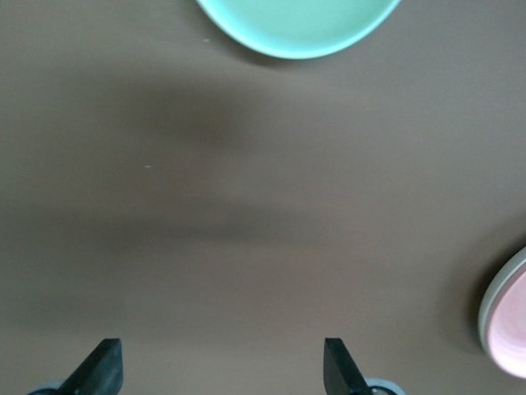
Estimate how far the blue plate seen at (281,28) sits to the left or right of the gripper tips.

Roughly 1.4 in right.

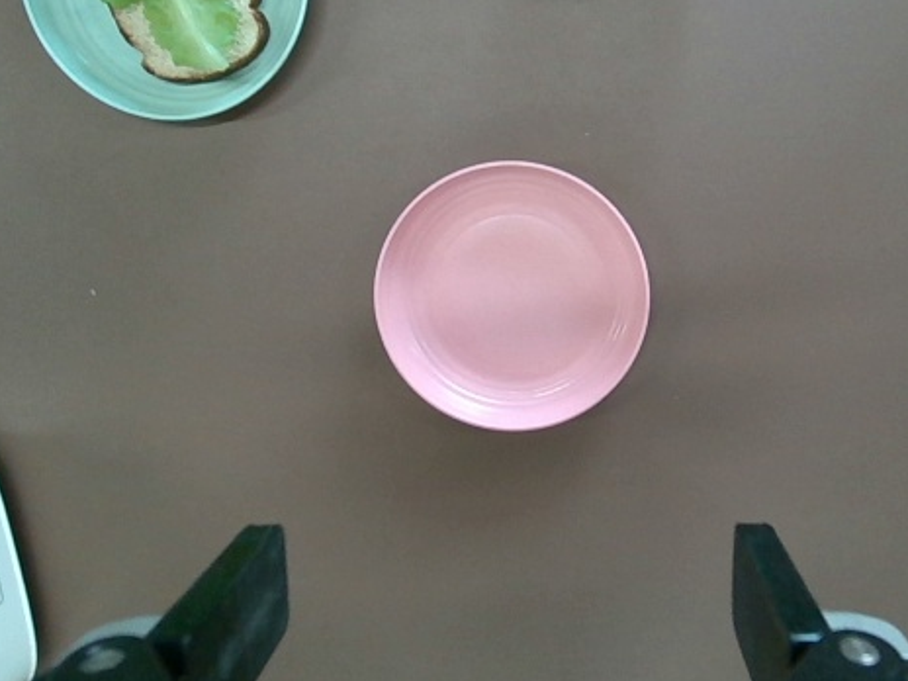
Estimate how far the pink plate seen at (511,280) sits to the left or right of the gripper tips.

Roughly 1.0 in left.

